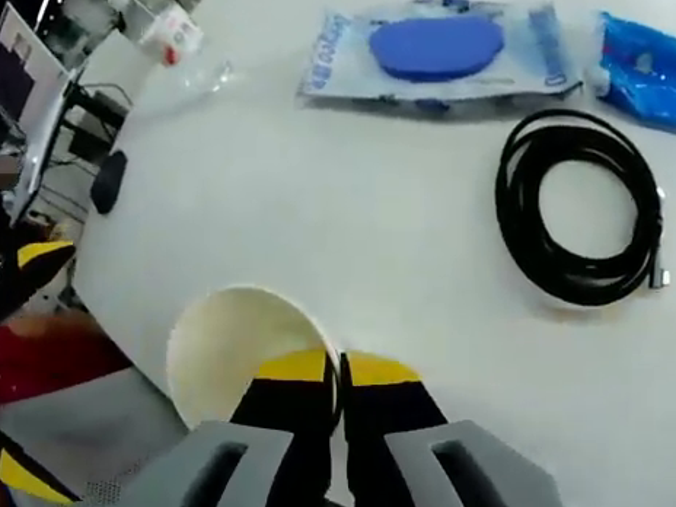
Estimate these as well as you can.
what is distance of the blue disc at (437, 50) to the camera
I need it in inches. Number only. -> 7.0
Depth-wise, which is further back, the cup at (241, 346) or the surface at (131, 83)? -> surface at (131, 83)
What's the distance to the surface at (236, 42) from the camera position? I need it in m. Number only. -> 0.319
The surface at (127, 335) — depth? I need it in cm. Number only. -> 27.8
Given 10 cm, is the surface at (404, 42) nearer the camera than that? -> No.
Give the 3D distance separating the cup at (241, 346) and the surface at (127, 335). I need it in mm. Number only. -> 255
